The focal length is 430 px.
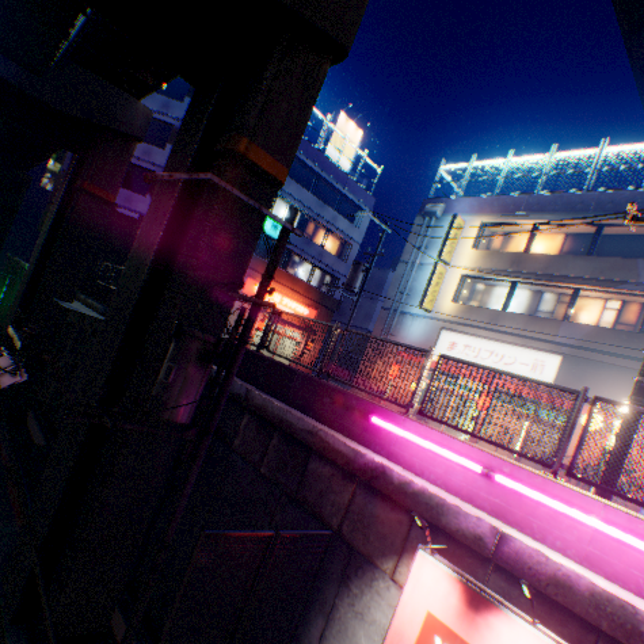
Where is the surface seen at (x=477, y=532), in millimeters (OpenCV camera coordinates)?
(1967, 2658, 5328)

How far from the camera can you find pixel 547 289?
818 inches

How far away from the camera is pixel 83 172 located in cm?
1965

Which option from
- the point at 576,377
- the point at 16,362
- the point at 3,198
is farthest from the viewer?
the point at 3,198

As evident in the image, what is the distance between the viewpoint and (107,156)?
19.8 meters

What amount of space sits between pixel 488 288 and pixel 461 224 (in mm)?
3816

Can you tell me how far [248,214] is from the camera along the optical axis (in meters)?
9.63

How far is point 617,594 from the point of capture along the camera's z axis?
13.9 feet

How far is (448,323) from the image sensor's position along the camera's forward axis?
22.8 meters

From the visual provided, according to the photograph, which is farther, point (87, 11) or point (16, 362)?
point (87, 11)

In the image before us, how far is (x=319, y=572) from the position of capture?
683 centimetres

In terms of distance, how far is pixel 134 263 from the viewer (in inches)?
390

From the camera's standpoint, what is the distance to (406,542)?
609 centimetres

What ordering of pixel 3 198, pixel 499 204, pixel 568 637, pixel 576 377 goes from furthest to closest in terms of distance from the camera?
pixel 3 198, pixel 499 204, pixel 576 377, pixel 568 637

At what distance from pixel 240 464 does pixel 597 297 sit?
17537 mm

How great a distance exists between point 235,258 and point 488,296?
16997 mm

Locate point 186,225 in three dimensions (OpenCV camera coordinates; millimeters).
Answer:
(-2933, -2056, 9499)

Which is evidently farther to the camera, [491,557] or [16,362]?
[16,362]

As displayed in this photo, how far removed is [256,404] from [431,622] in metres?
5.43

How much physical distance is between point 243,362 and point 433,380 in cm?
523

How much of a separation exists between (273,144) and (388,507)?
7627mm

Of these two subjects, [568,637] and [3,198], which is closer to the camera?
[568,637]

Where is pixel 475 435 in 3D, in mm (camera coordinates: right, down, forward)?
(2433, 1821, 6821)
